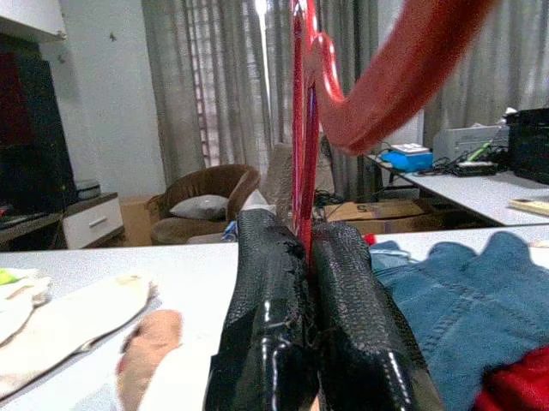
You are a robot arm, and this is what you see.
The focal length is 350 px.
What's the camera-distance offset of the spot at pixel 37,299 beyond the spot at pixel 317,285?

18.3 inches

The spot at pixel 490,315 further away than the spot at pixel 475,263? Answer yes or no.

no

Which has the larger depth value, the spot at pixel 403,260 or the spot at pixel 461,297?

the spot at pixel 403,260

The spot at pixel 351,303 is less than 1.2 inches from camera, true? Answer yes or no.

no

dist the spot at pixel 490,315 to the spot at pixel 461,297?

1.0 inches

